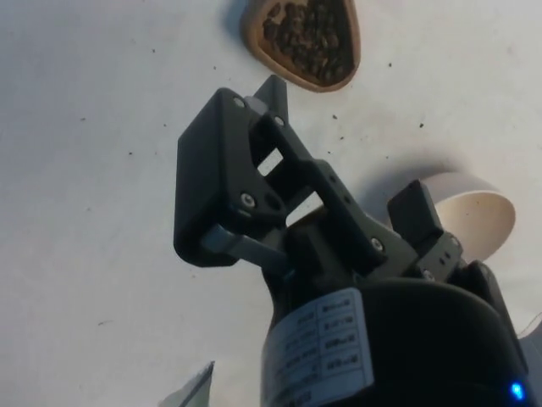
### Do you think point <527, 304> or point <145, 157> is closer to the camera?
Point <145, 157> is closer to the camera.

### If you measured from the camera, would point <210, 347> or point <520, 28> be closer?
Point <520, 28> is the nearer one.

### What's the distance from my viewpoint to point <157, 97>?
Roughly 37.8 cm.

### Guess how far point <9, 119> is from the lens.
36.5 cm.

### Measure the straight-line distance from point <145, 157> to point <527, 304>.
56.2 cm or so.

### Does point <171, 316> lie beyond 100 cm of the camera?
No.

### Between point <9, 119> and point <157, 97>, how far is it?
approx 10.3 cm

